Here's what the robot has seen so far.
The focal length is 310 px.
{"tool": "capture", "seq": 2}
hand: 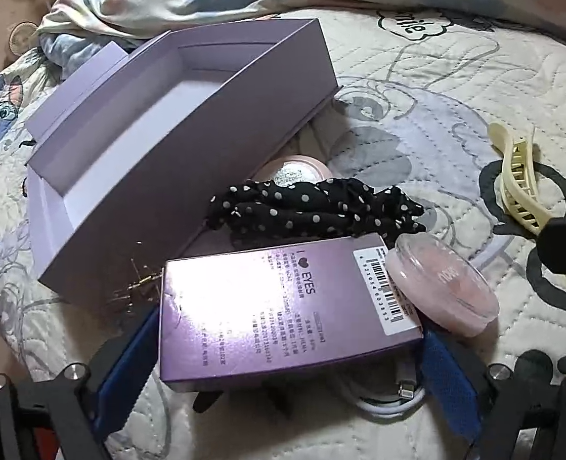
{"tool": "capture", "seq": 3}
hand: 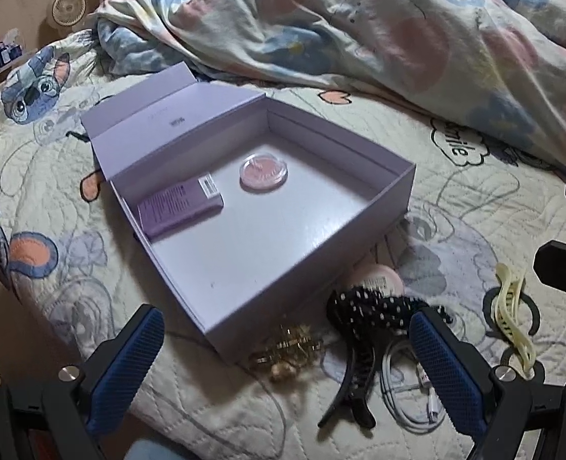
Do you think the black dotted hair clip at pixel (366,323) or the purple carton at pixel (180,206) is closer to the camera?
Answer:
The black dotted hair clip
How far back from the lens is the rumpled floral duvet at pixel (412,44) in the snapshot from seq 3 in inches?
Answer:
15.2 inches
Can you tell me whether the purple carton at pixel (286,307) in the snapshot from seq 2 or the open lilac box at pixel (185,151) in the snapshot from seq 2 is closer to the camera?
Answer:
The purple carton
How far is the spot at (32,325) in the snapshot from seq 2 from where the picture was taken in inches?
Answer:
6.3 inches
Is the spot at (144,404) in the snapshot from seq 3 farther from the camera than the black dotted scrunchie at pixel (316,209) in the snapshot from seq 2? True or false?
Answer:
True
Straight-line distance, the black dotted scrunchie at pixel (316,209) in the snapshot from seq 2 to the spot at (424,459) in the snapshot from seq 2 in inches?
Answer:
4.3 inches
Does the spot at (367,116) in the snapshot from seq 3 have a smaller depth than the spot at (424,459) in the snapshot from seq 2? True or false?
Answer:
False
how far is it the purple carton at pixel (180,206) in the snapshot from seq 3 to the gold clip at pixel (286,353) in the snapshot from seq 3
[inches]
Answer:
7.6 inches
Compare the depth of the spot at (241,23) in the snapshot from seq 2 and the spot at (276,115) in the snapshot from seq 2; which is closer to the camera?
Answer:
The spot at (276,115) in the snapshot from seq 2
